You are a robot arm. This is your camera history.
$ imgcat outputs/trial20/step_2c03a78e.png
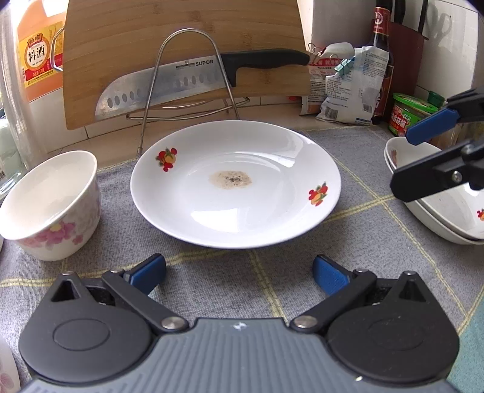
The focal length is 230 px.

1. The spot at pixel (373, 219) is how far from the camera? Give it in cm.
18.4 cm
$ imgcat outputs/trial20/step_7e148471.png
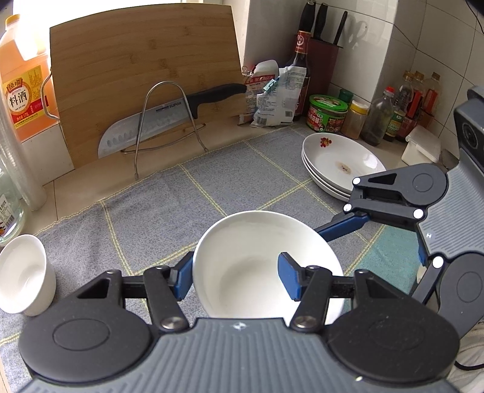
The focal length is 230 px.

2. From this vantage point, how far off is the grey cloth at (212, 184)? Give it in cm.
37.0 cm
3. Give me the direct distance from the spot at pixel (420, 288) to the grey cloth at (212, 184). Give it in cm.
32.7 cm
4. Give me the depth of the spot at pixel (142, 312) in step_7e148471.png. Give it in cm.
21.6 cm
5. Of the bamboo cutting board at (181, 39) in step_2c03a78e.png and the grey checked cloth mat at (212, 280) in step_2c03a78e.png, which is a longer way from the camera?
the bamboo cutting board
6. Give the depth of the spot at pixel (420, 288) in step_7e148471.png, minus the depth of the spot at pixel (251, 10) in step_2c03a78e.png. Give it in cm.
-15.6 cm
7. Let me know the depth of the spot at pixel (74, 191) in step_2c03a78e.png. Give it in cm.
18.3 cm
